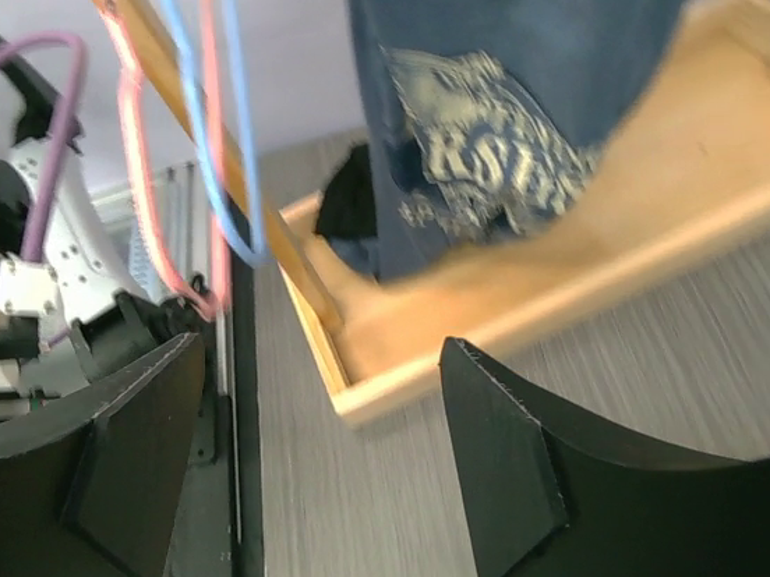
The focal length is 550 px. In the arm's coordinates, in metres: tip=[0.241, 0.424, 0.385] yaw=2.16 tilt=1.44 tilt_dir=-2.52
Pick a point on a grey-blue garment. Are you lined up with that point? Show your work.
Grey-blue garment: pixel (505, 57)
Spot straight below the gripper: (439, 531)
Gap right in the image ≈ 0.090 m
Gap up in the image ≈ 0.241 m
Image right, in the arm's axes = (cos(yaw), sin(yaw)) = (cos(2.16), sin(2.16)) = (-0.556, 0.831)
Image up, in the arm's axes = (-sin(yaw), cos(yaw)) = (-0.831, -0.556)
Move = gap right · image right + gap up · image up = 0.090 · (-0.556, 0.831) + 0.241 · (-0.831, -0.556) = (-0.250, -0.059) m
New position = tip + move = (0.241, 0.424) + (-0.250, -0.059) = (-0.009, 0.365) m
Length of the move = √((-0.250)² + (-0.059)²) = 0.257 m
Lined up (within 0.02 m)? 0.257 ≥ 0.02, so no
